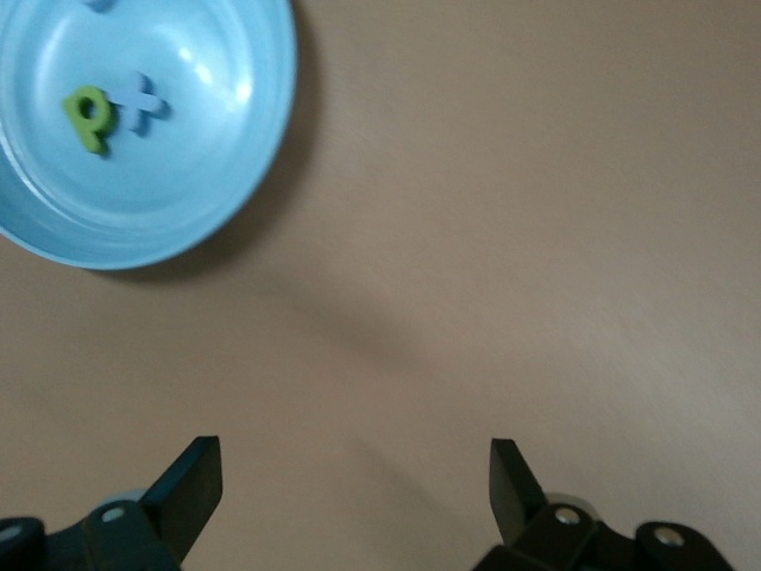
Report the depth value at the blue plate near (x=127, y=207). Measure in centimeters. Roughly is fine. 25 centimetres
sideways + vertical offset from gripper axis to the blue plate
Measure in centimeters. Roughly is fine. left 13 centimetres, then up 10 centimetres
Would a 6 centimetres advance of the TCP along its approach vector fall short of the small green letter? yep
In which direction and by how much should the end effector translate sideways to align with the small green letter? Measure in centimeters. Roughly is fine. left 15 centimetres
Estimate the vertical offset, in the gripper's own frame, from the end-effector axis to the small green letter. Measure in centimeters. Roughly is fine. up 15 centimetres
